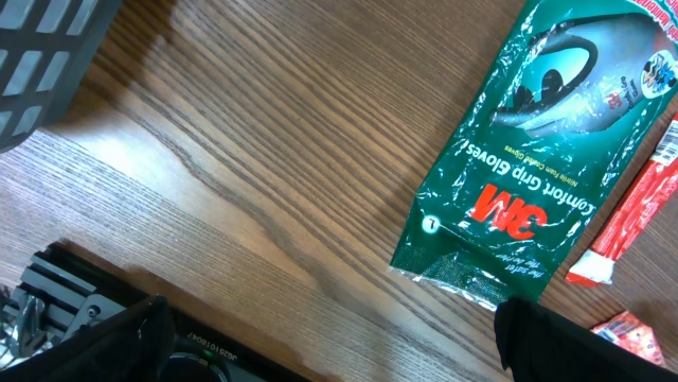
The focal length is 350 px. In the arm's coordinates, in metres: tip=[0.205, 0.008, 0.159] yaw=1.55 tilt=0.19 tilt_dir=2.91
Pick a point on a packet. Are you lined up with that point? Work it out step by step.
Packet: at (653, 187)
Spot straight below the gripper: (329, 174)
Offset right in the picture ≈ 0.254 m
Offset up in the picture ≈ -0.007 m
Picture right, in the arm's axes = (cos(yaw), sin(yaw)) = (cos(1.55), sin(1.55)) = (0.021, 1.000)
Picture up, in the arm's axes = (-sin(yaw), cos(yaw)) = (-1.000, 0.021)
Move = offset right × picture right + offset up × picture up = 0.254 × (0.021, 1.000) + (-0.007) × (-1.000, 0.021) = (0.012, 0.254) m
New position = tip + move = (0.205, 0.008) + (0.012, 0.254) = (0.217, 0.262) m
Length of the move = √(0.012² + 0.254²) = 0.254 m
Lined up (within 0.02 m)? 0.254 ≥ 0.02, so no
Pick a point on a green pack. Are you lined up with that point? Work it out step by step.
Green pack: at (577, 89)
Spot straight below the gripper: (329, 174)
Offset right in the picture ≈ 0.171 m
Offset up in the picture ≈ 0.066 m
Picture right, in the arm's axes = (cos(yaw), sin(yaw)) = (cos(1.55), sin(1.55)) = (0.021, 1.000)
Picture up, in the arm's axes = (-sin(yaw), cos(yaw)) = (-1.000, 0.021)
Move = offset right × picture right + offset up × picture up = 0.171 × (0.021, 1.000) + 0.066 × (-1.000, 0.021) = (-0.062, 0.172) m
New position = tip + move = (0.205, 0.008) + (-0.062, 0.172) = (0.143, 0.180) m
Length of the move = √((-0.062)² + 0.172²) = 0.183 m
Lined up (within 0.02 m)? 0.183 ≥ 0.02, so no
